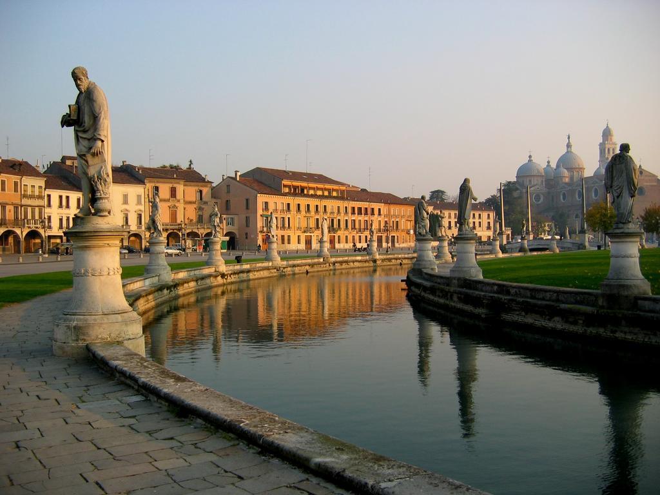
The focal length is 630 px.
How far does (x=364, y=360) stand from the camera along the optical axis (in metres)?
13.3

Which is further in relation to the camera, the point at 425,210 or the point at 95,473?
the point at 425,210

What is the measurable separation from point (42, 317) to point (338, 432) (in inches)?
362

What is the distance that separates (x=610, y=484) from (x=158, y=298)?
19.3 m

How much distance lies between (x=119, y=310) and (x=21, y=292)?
1340 centimetres

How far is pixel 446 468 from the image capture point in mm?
7145

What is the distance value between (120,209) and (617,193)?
73308 millimetres

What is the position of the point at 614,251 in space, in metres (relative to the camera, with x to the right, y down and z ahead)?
(6.45, 0.09, 14.23)

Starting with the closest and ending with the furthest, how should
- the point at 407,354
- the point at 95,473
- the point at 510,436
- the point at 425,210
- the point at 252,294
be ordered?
the point at 95,473 → the point at 510,436 → the point at 407,354 → the point at 252,294 → the point at 425,210

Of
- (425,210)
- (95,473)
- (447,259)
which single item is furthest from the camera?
(447,259)

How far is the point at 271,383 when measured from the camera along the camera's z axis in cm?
1120

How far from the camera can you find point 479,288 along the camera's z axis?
2061 cm

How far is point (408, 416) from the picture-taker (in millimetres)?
9164

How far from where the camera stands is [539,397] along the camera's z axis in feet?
33.6

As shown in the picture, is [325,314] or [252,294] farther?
[252,294]

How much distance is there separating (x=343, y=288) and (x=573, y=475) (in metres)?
25.9

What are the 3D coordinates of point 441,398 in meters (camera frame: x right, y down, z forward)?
(1.82, 2.46, 10.21)

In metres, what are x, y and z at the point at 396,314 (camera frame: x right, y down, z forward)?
(2.28, 2.33, 21.69)

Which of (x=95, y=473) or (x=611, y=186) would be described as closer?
(x=95, y=473)

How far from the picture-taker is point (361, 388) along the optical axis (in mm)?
10812

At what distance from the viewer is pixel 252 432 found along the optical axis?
211 inches

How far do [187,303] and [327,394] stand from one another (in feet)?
50.4

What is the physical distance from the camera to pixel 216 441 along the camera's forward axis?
557 centimetres
